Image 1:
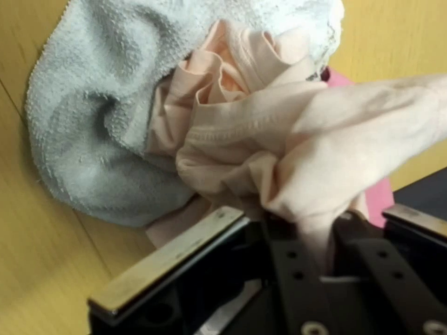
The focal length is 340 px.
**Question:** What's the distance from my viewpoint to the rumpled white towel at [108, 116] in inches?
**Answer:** 9.9

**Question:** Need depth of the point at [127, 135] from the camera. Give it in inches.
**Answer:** 10.0

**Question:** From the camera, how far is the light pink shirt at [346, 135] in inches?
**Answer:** 4.8

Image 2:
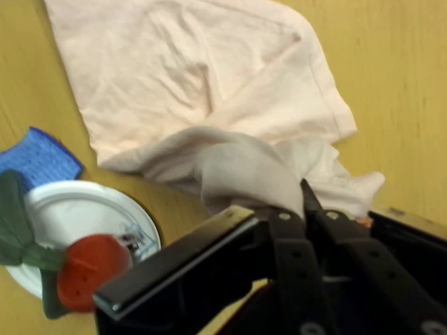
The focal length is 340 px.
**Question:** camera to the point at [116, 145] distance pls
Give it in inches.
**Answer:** 14.4

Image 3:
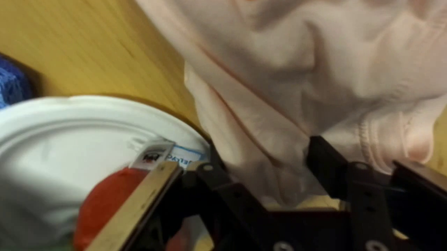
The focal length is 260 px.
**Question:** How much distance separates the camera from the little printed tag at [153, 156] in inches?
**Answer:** 6.2

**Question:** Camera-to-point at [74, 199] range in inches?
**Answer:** 7.7

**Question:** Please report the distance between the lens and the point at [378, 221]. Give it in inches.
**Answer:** 3.1

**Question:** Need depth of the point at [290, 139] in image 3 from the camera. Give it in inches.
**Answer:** 6.0

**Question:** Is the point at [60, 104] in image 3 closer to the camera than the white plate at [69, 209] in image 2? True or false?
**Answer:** true

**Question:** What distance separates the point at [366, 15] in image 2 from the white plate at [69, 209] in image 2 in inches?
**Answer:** 14.9

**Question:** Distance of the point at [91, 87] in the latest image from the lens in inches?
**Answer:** 6.0

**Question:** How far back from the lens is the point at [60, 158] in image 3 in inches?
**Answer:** 6.9

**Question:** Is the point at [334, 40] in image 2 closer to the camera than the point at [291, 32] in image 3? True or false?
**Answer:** false

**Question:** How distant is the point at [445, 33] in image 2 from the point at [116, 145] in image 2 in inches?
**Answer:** 14.4

